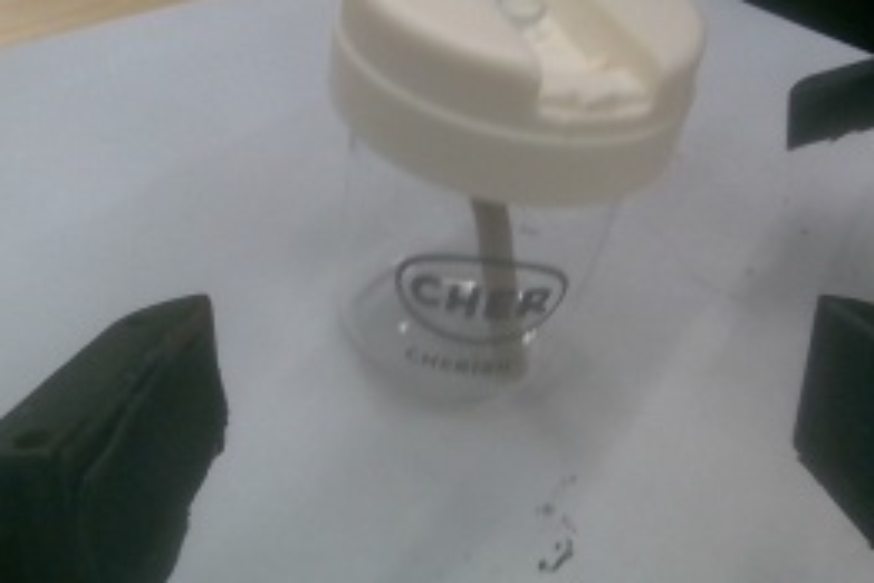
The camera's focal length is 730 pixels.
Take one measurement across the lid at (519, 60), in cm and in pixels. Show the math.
Real size: about 7.4 cm
Edge pixels: (338, 22), (692, 96)
Size in pixels = sqrt((692 - 338)^2 + (96 - 22)^2) = 362 px
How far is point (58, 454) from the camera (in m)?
0.06
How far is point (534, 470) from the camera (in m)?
0.21
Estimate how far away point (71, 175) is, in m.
0.26
